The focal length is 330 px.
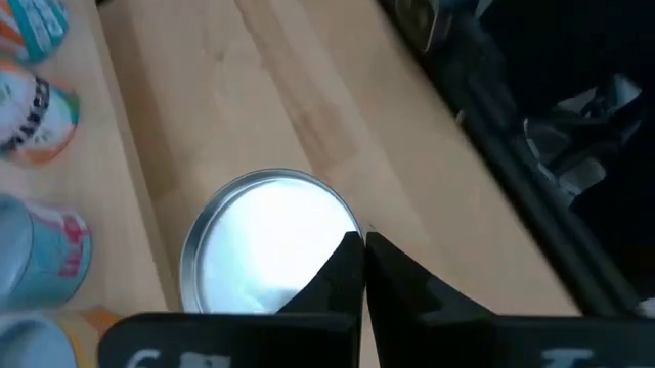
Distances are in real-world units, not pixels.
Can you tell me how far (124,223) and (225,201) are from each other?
0.108 m

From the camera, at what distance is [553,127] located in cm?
19.7

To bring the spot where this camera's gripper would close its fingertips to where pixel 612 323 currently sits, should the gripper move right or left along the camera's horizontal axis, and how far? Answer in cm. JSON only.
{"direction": "right", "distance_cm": 2.0}

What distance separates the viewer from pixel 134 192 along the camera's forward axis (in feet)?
0.645

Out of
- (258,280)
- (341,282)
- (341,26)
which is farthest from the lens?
(341,26)

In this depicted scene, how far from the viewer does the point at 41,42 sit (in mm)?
231

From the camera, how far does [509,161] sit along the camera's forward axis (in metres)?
0.198

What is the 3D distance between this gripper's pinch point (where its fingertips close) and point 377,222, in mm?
100

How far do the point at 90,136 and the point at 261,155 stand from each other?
111 millimetres

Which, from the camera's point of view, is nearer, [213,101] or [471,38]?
[471,38]

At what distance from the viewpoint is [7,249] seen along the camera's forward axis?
17.1cm

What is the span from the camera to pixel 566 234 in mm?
182

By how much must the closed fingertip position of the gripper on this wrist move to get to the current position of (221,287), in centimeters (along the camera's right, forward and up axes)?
(-4.9, 0.8, -1.7)

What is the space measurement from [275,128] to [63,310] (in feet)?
0.546

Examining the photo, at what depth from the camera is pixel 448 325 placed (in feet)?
0.151

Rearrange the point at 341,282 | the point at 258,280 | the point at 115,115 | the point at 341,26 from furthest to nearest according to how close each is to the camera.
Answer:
1. the point at 341,26
2. the point at 115,115
3. the point at 258,280
4. the point at 341,282

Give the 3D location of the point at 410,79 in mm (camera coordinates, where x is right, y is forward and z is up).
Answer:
(56, 229, 75)

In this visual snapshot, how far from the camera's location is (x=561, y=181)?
189mm

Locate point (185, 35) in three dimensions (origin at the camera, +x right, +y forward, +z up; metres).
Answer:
(-0.123, 0.279, 0.129)

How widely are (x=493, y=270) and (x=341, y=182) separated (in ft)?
0.343

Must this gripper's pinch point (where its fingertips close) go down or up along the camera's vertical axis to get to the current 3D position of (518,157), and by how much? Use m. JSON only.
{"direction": "up", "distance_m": 0.037}

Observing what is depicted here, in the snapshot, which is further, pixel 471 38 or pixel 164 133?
pixel 164 133

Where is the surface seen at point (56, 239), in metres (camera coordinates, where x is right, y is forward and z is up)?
(-0.145, 0.173, -0.028)

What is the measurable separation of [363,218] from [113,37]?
11.03 inches

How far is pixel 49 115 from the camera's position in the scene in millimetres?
201

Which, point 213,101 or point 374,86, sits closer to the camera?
point 374,86

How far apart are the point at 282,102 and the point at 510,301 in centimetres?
19.3
